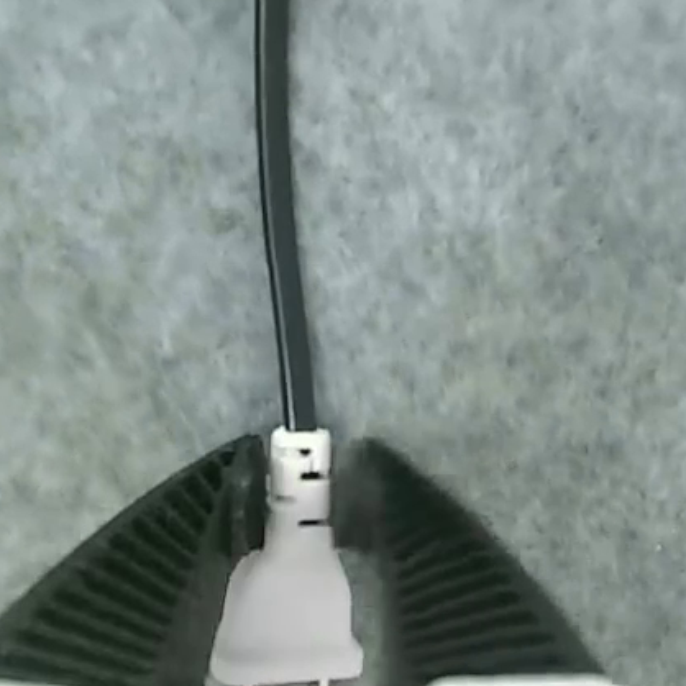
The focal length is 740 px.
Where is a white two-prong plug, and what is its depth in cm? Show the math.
Position in the image: (283, 634)
Endpoints: (286, 430), (286, 683)
Size in pixels = 683 - 430 = 253 px
Physical size ≈ 4.3 cm
Distance from the camera = focal length · physical size / size in pixels = 740 · 4.3 / 253 = 12.6 cm
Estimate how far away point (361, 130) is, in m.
0.135
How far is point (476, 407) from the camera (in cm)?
14.3
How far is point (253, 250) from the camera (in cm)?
13.1
